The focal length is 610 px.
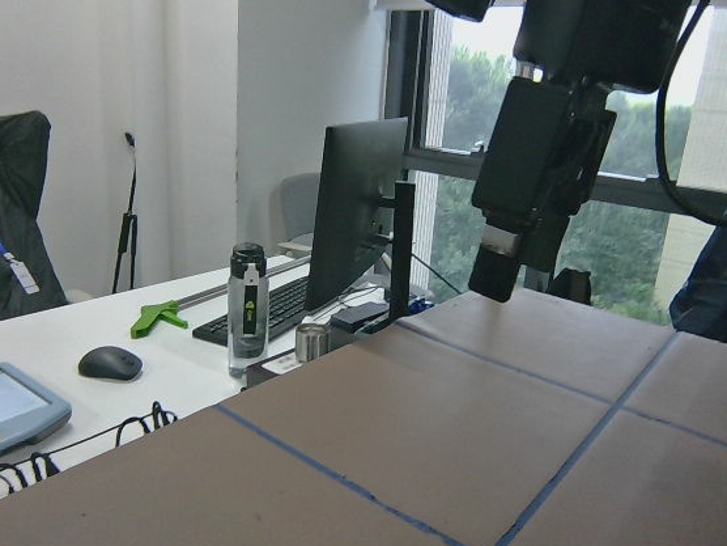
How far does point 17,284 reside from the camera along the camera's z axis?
1511 mm

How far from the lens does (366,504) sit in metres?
0.632

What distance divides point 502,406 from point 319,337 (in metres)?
0.324

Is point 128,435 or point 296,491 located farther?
point 128,435

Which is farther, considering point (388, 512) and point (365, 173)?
point (365, 173)

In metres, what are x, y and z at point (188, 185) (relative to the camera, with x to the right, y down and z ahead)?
(-0.735, -0.369, 2.584)

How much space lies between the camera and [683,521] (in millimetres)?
637

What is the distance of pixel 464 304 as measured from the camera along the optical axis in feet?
4.111

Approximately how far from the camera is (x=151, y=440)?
0.715 metres

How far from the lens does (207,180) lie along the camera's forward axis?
2.509 m

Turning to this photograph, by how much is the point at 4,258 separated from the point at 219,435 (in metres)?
1.085

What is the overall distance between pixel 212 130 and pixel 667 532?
218.6 cm

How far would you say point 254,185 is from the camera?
8.147 feet

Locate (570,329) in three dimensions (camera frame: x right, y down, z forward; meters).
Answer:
(0.397, 0.108, 1.156)

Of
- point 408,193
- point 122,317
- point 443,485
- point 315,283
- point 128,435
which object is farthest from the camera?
point 122,317

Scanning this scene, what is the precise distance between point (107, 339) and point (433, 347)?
0.646 meters

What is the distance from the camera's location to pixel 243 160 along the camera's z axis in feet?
7.906

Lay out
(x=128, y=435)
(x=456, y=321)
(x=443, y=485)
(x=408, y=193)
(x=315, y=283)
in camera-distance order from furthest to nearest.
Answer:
(x=408, y=193) > (x=456, y=321) > (x=315, y=283) > (x=128, y=435) > (x=443, y=485)

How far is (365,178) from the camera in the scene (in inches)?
46.24

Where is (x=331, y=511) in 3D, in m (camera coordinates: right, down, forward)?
(-0.032, 0.242, 0.620)

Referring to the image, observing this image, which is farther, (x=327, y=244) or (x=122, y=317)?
(x=122, y=317)

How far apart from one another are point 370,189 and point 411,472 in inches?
25.81

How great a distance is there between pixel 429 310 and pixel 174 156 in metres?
1.773
